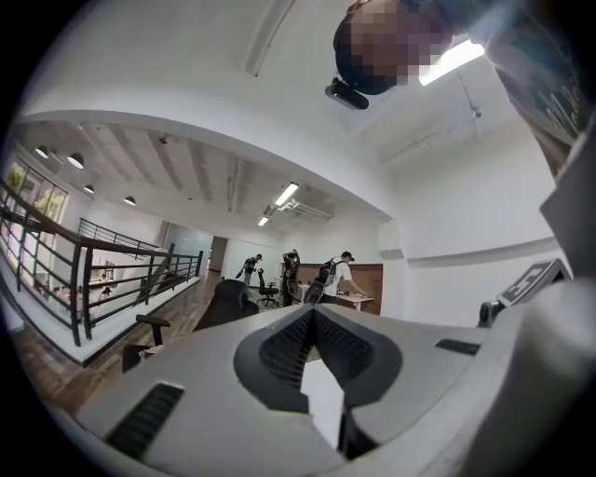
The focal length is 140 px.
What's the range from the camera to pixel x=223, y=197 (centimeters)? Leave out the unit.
461.7
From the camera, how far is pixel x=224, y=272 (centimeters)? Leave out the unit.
455.4
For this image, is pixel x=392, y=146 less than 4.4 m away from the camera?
yep
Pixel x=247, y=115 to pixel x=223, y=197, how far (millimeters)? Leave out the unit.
4316
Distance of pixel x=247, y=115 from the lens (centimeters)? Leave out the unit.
100.3
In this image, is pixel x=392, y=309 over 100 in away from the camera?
nope
